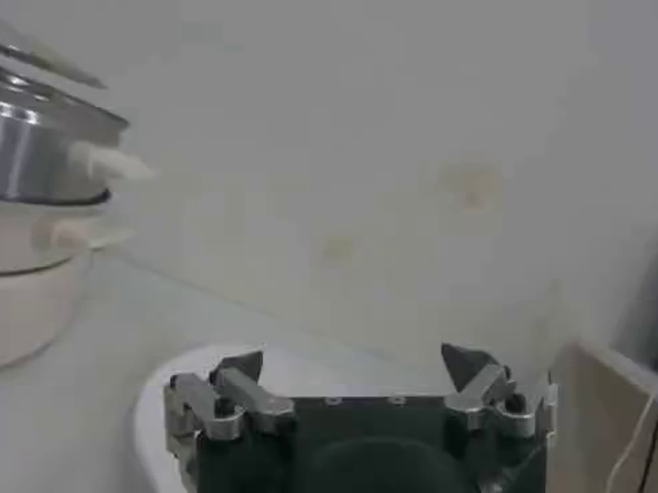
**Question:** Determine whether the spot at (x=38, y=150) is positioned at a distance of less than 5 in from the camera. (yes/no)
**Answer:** no

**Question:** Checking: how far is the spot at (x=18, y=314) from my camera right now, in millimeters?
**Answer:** The camera sees the spot at (x=18, y=314) at a depth of 342 mm.

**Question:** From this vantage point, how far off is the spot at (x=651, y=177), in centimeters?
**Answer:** The estimated depth of the spot at (x=651, y=177) from the camera is 71.1 cm.

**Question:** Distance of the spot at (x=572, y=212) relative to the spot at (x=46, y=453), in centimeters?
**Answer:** A string stretched from the spot at (x=46, y=453) to the spot at (x=572, y=212) would measure 75.6 cm.

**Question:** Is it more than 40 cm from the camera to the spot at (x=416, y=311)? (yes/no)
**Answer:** yes

